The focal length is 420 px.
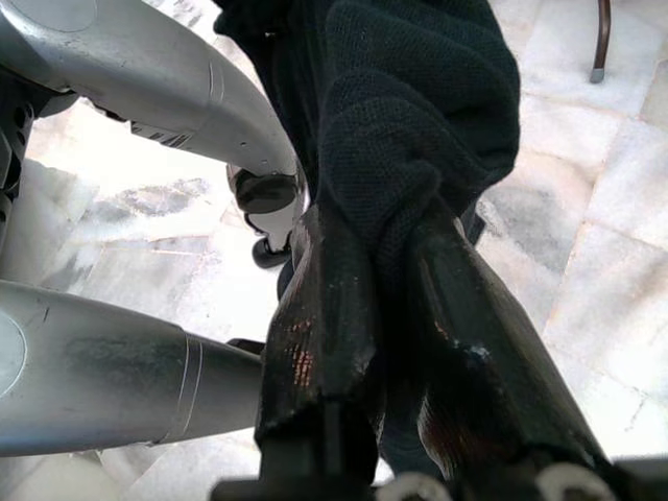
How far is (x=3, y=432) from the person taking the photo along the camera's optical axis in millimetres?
224

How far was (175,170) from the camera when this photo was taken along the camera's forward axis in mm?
1002

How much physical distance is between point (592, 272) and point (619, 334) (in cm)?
11.8

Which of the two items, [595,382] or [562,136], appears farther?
[562,136]

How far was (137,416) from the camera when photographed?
0.274 m

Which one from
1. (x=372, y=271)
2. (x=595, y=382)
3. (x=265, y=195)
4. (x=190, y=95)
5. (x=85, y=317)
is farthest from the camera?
(x=595, y=382)

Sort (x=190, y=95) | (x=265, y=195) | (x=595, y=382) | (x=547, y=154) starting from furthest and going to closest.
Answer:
(x=547, y=154) → (x=595, y=382) → (x=265, y=195) → (x=190, y=95)

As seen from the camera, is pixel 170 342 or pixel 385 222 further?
pixel 170 342

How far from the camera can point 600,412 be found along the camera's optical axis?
27.64 inches

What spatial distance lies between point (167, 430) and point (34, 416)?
3.58 inches

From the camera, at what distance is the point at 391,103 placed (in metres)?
0.079

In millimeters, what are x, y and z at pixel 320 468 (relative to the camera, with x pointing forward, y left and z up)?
(63, 2, -33)

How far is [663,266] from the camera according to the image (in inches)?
30.59

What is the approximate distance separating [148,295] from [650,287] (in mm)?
991

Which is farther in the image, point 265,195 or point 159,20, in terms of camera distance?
point 265,195

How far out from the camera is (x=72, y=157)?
105.4 cm

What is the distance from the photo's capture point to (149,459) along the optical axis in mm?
795

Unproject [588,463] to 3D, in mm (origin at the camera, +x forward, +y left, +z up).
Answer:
(61, -37, -32)

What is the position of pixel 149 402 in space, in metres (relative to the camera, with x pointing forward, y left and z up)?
(0.279, 0.124, -0.105)

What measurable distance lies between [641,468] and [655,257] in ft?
2.995

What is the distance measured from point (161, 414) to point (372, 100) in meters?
0.284

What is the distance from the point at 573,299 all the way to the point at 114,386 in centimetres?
77.6

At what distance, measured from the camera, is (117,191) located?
1001mm
